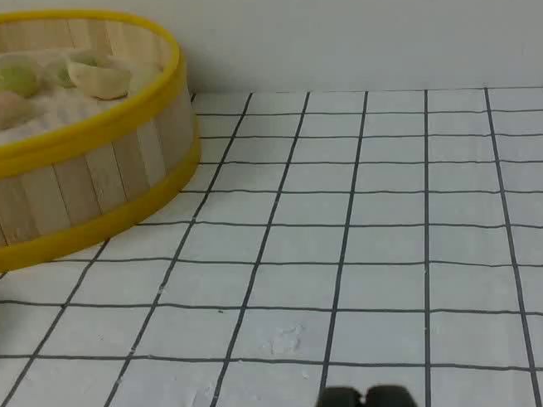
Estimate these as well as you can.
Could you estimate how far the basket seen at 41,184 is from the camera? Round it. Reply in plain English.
Around 17 inches.

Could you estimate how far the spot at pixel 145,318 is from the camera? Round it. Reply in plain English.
Around 15 inches.

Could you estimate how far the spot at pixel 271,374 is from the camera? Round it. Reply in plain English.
Around 14 inches.

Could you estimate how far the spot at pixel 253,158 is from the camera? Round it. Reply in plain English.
Around 21 inches.

